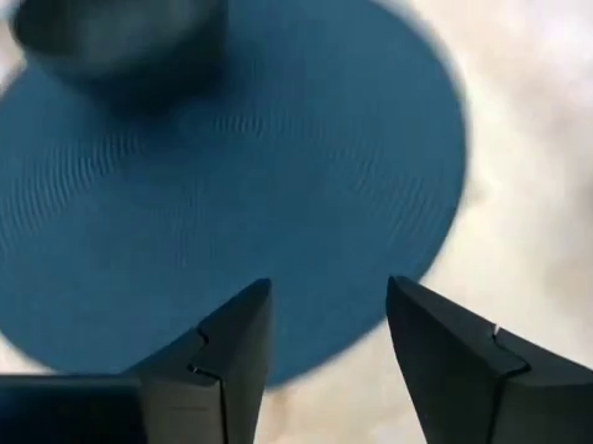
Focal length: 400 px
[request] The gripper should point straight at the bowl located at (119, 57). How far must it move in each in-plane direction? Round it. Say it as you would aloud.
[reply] Left by eleven centimetres, then up by seven centimetres
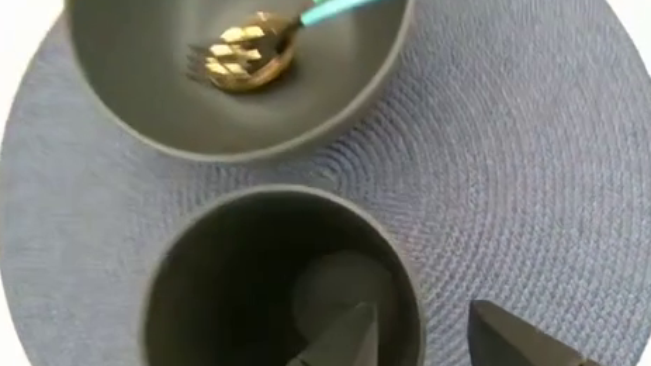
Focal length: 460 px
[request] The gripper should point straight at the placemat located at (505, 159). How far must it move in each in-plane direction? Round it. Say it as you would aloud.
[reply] Right by six centimetres, then up by one centimetre
